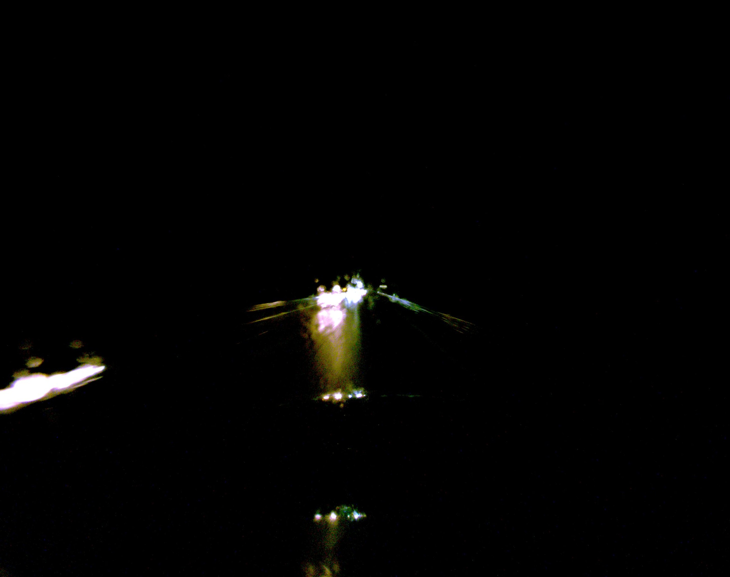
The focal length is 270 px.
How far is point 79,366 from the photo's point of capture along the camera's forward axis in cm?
267

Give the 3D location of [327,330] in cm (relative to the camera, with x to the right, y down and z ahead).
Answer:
(-161, 161, 1031)

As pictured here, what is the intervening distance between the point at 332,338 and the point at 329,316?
51.6 feet

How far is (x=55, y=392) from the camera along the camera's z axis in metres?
2.49

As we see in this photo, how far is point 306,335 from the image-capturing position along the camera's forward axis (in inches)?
365

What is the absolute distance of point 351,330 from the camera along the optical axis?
10186mm

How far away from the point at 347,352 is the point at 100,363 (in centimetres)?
455

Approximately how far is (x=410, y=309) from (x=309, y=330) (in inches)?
360

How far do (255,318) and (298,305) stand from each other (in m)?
19.0

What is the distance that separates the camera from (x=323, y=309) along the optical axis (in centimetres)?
2403

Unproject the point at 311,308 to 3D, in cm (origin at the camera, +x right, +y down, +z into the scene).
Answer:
(-489, 177, 2286)

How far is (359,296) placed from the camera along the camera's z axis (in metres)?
53.2

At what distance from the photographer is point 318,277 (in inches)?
1432

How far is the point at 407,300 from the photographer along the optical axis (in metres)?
30.5

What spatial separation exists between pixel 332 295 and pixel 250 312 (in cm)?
1834

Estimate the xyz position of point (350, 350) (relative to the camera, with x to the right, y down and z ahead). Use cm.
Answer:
(-51, 161, 703)

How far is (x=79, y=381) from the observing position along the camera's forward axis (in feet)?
8.74
